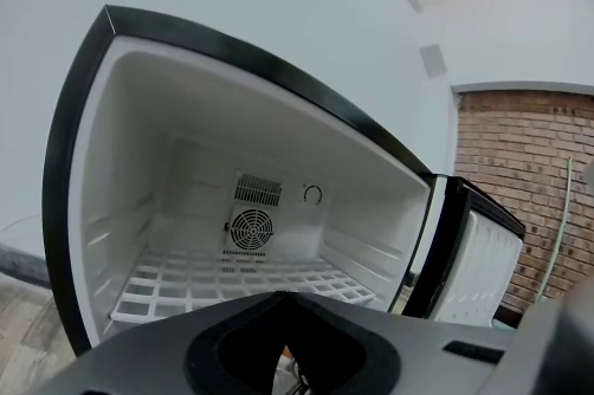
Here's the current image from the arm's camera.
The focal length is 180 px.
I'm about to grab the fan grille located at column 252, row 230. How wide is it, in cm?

8.3 cm

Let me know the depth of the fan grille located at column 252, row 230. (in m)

0.333 m

